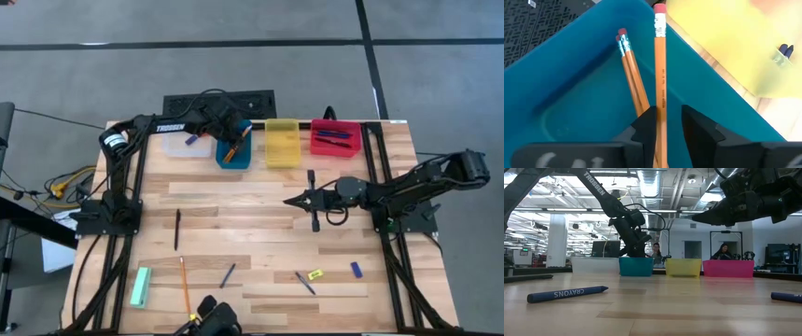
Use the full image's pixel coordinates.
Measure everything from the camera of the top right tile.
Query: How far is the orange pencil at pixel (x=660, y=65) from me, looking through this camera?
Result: 9.4 cm
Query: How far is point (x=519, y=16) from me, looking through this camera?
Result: 38.7 cm
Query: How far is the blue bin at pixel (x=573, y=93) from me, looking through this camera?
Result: 14.0 cm
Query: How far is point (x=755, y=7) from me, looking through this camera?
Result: 21.3 cm
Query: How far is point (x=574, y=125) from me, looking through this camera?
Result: 13.6 cm
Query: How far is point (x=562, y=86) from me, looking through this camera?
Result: 12.7 cm
